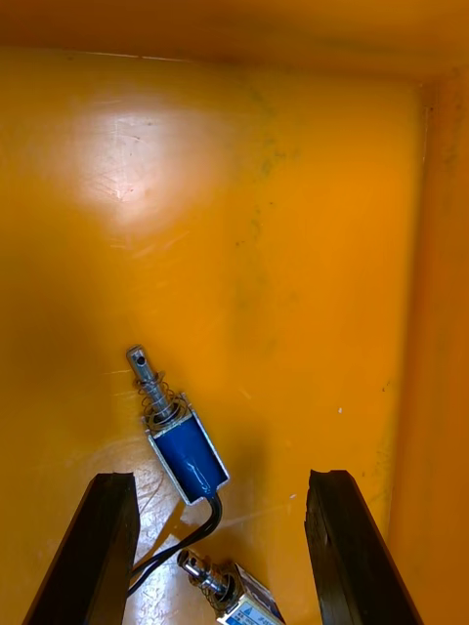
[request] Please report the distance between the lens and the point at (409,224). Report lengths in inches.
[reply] Seen from the camera, the point at (409,224) lies at a depth of 5.4 inches.
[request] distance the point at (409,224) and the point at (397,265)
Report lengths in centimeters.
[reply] The estimated distance from the point at (397,265) to the point at (409,224) is 1.5 centimeters.
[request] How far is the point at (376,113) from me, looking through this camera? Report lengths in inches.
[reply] The distance between the lens and the point at (376,113) is 4.8 inches.
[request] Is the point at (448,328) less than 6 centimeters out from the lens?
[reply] No
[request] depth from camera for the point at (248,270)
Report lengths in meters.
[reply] Relative to the camera, the point at (248,270) sits at a depth of 0.120 meters.
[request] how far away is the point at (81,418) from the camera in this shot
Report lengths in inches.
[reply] From the lens, the point at (81,418) is about 4.4 inches away.
